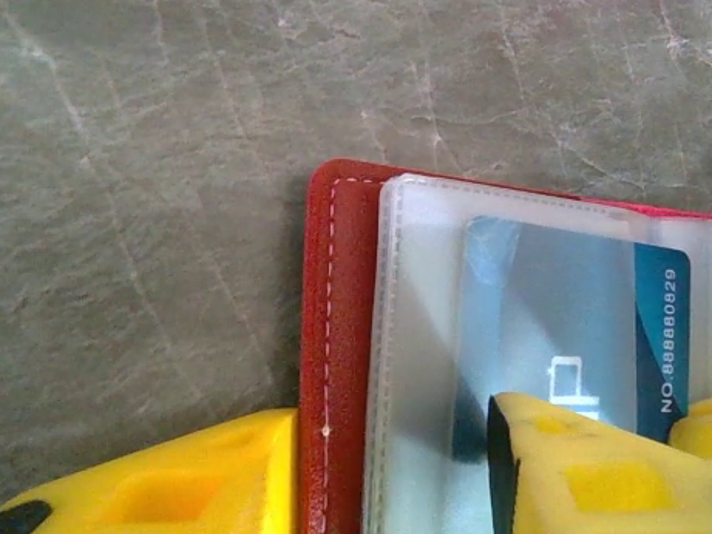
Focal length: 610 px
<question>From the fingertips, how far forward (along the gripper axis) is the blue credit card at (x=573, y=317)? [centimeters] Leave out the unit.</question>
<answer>1.9</answer>
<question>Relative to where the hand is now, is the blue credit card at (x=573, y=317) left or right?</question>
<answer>right</answer>
